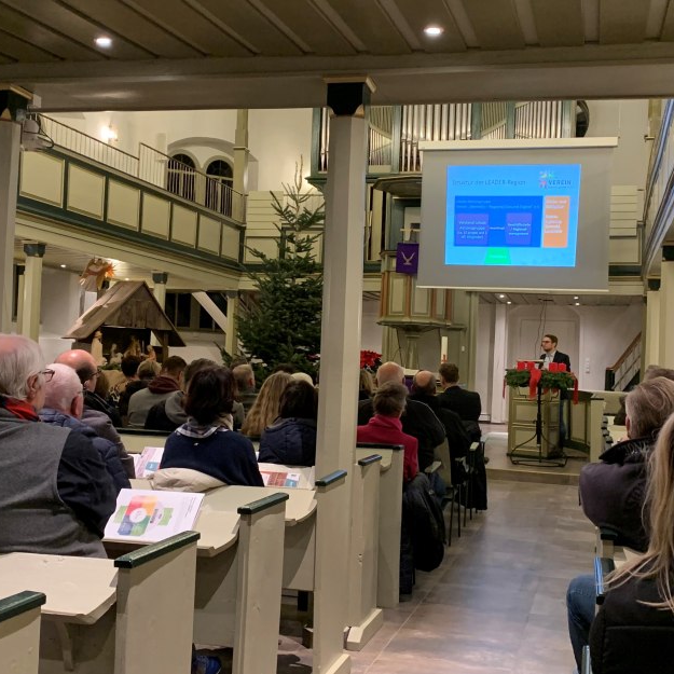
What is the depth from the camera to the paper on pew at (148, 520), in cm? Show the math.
Opposite edges: (111, 516), (195, 522)
Physical size parallel to the image plane ≈ 29.9 cm
Size in pixels = √((195 - 111)² + (522 - 516)²) = 84 px
Focal length ≈ 910 px
Distance = focal length × physical size / size in pixels = 910 × 29.9 / 84 = 323.9 cm
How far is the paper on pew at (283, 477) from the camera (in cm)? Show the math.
Opposite edges: (261, 474), (314, 479)
Physical size parallel to the image plane ≈ 28.1 cm
Size in pixels = √((314 - 261)² + (479 - 474)²) = 53 px
Distance = focal length × physical size / size in pixels = 910 × 28.1 / 53 = 482.5 cm
